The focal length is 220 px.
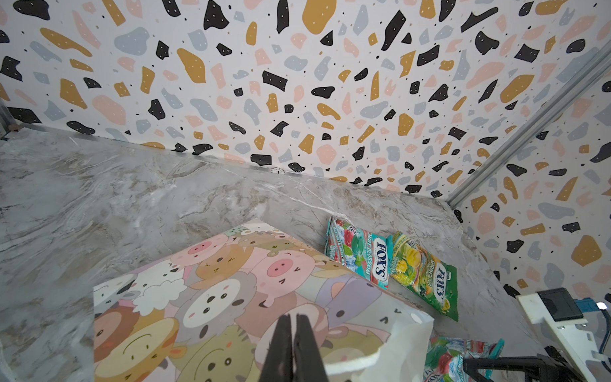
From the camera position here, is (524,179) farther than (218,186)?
Yes

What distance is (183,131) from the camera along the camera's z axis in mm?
523

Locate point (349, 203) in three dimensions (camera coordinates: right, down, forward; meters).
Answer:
(0.115, 0.035, 0.604)

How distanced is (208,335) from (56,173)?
470 millimetres

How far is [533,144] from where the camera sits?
2.069 ft

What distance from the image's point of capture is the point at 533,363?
258 mm

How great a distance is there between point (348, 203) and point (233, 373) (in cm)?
50.4

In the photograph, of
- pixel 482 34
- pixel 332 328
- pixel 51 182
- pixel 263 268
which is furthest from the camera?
pixel 482 34

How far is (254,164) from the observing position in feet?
1.98

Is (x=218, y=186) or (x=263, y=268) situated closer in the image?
(x=263, y=268)

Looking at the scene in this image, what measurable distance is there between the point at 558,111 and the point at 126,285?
92.6cm

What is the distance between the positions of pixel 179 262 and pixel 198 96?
35.8 centimetres

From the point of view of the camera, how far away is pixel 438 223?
2.218ft

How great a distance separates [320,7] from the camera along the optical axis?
409 millimetres

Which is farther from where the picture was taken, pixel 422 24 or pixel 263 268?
pixel 422 24

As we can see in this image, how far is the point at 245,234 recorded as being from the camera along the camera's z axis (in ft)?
0.96

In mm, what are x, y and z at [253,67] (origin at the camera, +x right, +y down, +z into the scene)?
(-107, -230, 456)

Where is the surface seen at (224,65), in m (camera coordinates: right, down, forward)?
(-0.160, -0.229, 0.446)

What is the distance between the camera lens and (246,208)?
0.48 m

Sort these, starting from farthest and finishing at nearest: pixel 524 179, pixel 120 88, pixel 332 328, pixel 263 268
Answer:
pixel 524 179 > pixel 120 88 > pixel 263 268 > pixel 332 328

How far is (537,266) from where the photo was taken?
0.58 metres

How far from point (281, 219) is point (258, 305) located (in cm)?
32.1

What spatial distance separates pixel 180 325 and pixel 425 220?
0.66 meters
